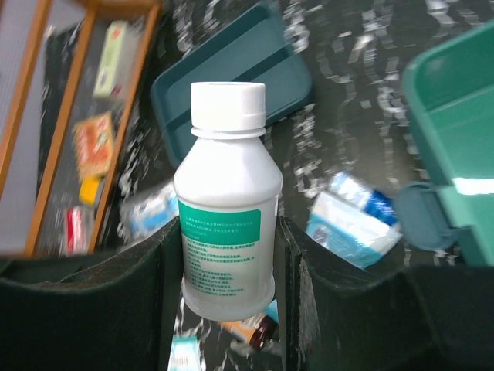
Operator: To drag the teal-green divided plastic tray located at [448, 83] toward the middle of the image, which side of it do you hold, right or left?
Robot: left
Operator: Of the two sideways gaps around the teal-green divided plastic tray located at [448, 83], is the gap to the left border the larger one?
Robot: yes
